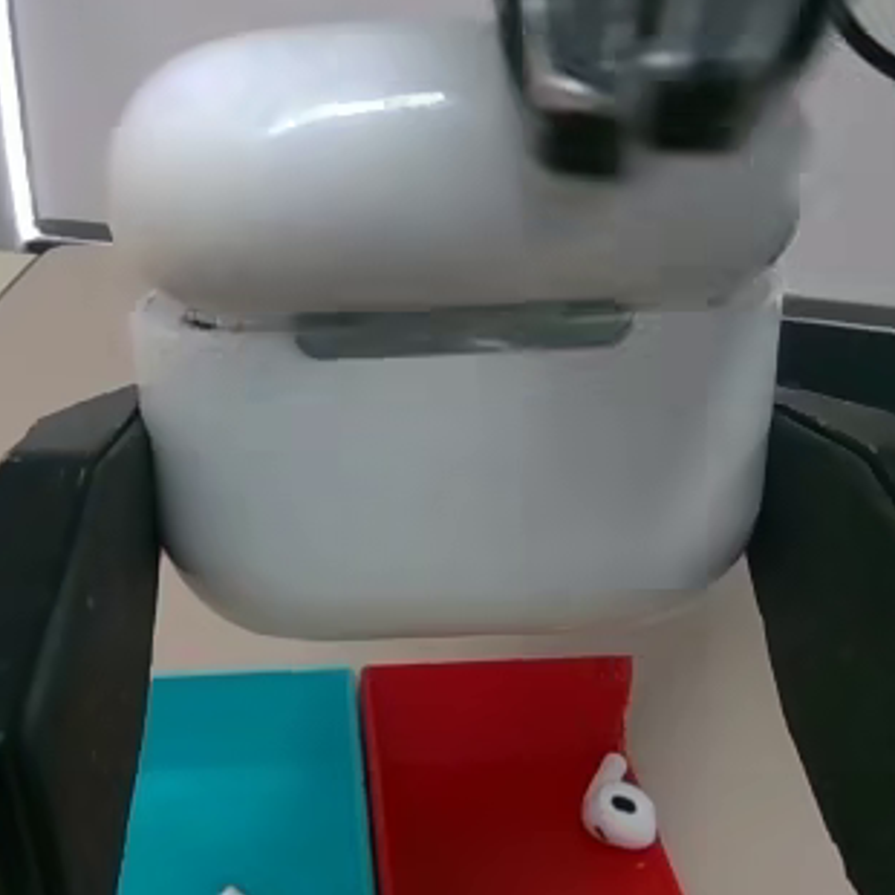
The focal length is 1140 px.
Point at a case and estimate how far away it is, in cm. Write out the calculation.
Location: (454, 373)
Edge pixels: (131, 332), (778, 332)
Size in pixels = 778 - 131 = 647 px
True size ≈ 4.7 cm
Distance = focal length * true size / size in pixels = 1140 * 4.7 / 647 = 8.3 cm
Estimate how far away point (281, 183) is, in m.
0.073
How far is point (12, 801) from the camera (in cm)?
6.0
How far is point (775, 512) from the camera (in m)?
0.091
